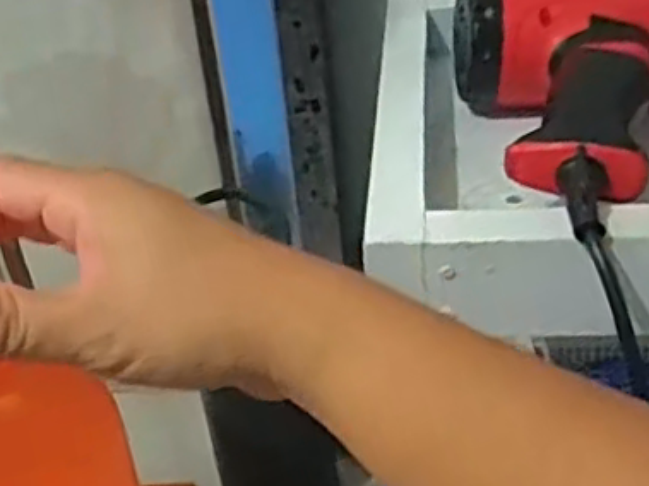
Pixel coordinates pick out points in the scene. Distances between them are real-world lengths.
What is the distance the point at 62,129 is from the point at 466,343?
1.813ft

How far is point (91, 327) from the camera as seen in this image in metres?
0.311

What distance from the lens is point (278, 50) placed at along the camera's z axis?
714 mm

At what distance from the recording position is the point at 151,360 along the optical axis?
315 mm

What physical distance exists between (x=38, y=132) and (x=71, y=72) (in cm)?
6.3

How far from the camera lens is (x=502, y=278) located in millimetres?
409

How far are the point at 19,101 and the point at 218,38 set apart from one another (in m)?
0.171

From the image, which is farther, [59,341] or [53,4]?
[53,4]

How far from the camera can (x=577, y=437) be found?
0.899ft

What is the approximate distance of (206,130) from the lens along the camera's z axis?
76.7 centimetres

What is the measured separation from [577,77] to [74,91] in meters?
0.425

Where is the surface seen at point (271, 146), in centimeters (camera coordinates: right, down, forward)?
(-4.1, -7.3, 75.9)

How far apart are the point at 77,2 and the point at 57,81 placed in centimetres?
6.9

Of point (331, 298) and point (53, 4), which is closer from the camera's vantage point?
point (331, 298)

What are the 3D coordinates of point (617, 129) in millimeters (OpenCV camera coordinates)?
(130, -50, 442)

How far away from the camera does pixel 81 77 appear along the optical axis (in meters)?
0.754

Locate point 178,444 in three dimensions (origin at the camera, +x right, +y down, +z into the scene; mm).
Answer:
(-122, 169, 813)

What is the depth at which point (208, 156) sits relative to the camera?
779 millimetres

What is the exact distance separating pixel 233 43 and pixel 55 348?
0.448 meters

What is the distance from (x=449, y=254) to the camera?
1.342 ft
